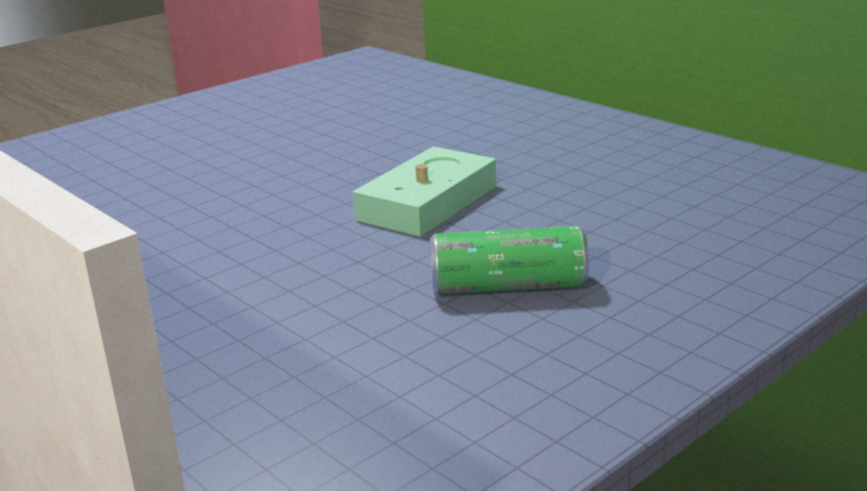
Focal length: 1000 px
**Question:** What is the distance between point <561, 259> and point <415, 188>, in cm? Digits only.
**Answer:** 22.1

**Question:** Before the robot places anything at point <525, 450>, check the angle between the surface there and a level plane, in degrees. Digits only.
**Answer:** 0

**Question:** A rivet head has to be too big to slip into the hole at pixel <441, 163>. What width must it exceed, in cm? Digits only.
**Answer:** 4.1

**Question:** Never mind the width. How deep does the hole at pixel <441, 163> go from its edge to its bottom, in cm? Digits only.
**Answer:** 0.4

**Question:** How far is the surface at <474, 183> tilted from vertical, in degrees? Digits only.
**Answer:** 0

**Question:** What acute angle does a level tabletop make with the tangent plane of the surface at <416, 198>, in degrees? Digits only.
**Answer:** 0

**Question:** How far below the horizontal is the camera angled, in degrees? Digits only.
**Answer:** 26

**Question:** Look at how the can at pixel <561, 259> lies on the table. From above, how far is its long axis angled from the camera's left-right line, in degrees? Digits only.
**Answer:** 2

